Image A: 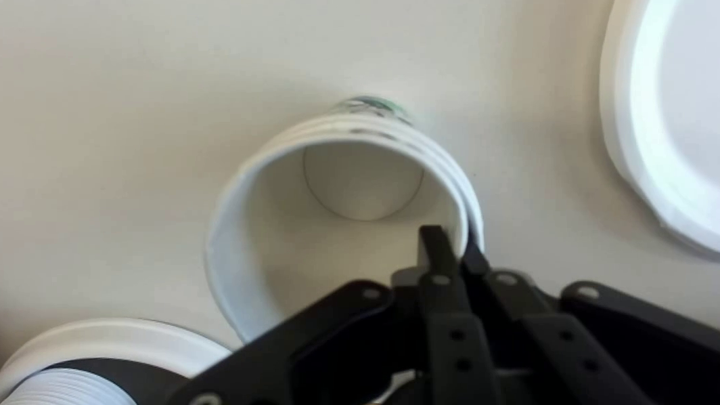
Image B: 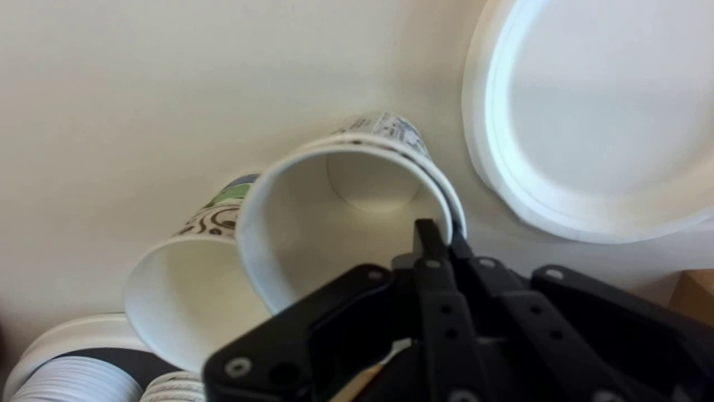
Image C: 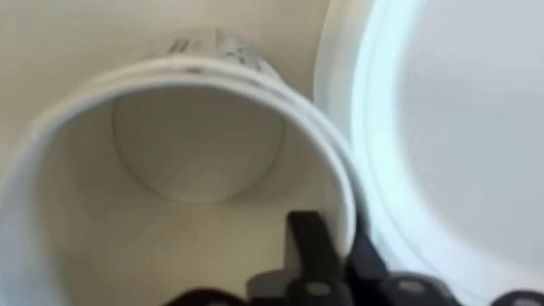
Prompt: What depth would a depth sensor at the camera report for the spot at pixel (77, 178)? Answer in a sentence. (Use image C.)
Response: The image puts the spot at pixel (77, 178) at a depth of 210 mm.

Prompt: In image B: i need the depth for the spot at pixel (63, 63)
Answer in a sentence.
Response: From where the picture was taken, the spot at pixel (63, 63) is about 255 mm away.

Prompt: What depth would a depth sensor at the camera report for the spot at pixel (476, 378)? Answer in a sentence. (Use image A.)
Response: From the look of it, the spot at pixel (476, 378) is 85 mm from the camera.

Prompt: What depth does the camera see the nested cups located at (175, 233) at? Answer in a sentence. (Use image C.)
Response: The estimated depth of the nested cups located at (175, 233) from the camera is 236 mm.

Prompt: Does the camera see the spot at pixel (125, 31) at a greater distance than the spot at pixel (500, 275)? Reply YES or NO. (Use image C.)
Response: NO

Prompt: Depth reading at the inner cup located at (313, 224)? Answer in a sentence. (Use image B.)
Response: Looking through the camera, the inner cup located at (313, 224) is about 219 mm away.

